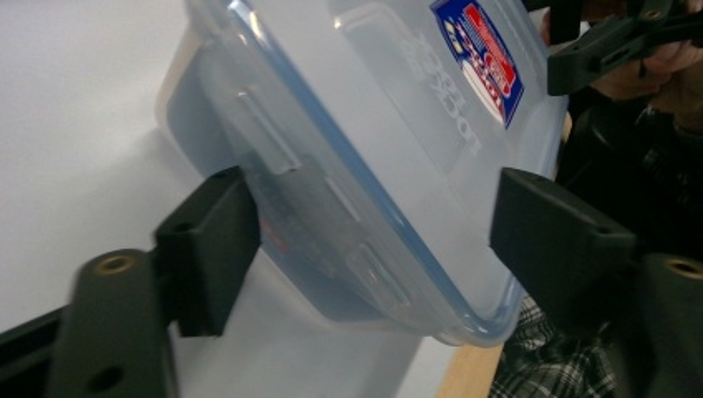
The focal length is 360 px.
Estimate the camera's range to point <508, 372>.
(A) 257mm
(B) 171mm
(A)
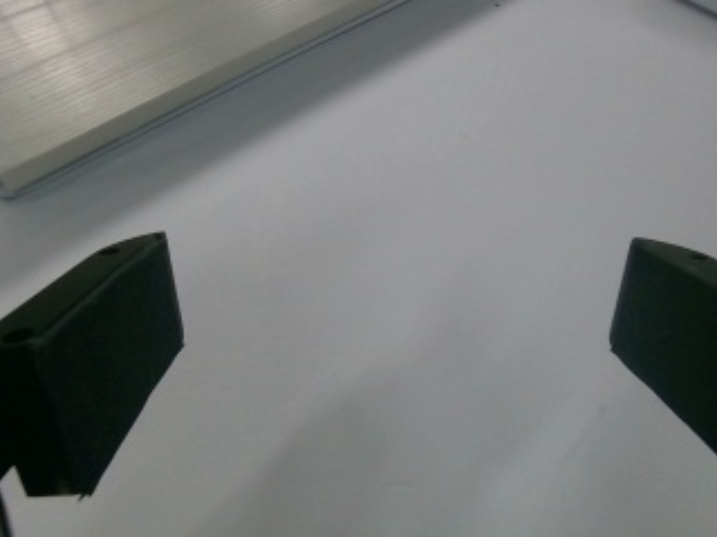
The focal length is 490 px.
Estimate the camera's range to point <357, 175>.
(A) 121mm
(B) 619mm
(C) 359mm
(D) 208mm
(D)
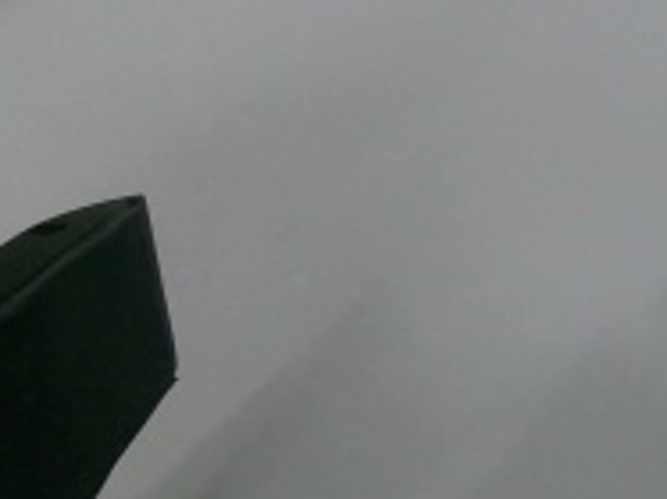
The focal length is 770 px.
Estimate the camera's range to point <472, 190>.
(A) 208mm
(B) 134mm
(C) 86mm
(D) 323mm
(B)
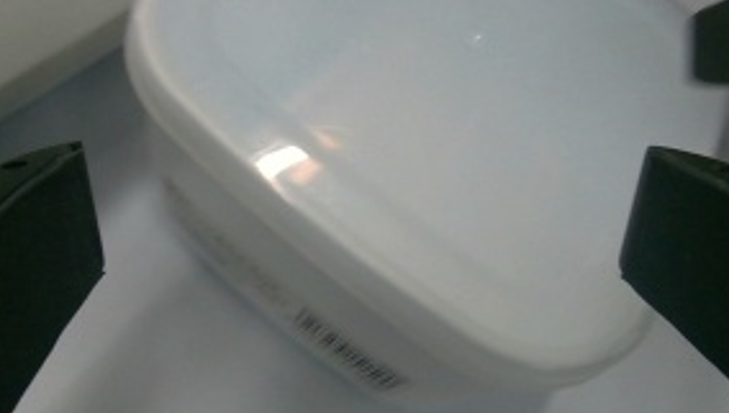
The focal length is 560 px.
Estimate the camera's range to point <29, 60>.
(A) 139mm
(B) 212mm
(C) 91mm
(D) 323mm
(A)
